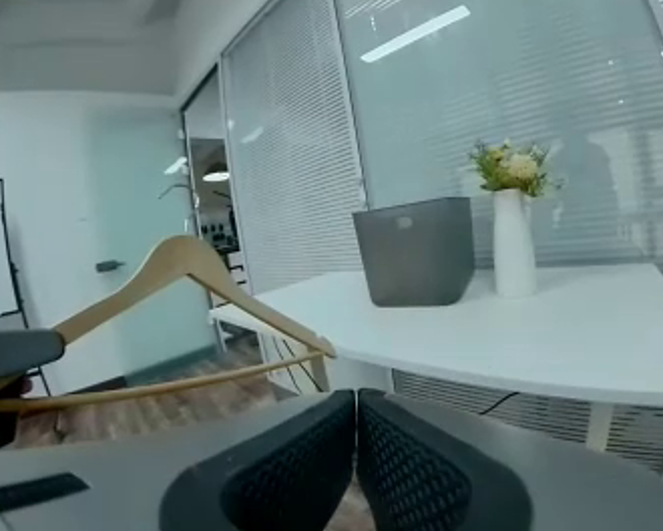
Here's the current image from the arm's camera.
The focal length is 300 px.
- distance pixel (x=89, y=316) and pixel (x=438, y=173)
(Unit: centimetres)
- 100.7 centimetres
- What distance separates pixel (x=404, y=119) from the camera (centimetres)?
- 101.4 centimetres
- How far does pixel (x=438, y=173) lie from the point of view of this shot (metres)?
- 0.971 metres
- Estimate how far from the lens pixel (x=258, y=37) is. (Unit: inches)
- 61.2 inches
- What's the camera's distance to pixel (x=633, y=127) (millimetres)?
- 526 millimetres
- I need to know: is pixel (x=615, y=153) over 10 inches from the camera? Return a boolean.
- true
